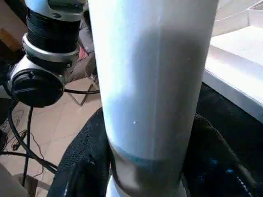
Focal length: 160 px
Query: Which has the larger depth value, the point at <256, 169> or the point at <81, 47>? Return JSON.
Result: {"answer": "point at <81, 47>"}
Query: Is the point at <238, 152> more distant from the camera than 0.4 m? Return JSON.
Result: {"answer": false}
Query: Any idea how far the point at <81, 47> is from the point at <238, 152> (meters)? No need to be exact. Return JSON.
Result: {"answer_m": 1.53}
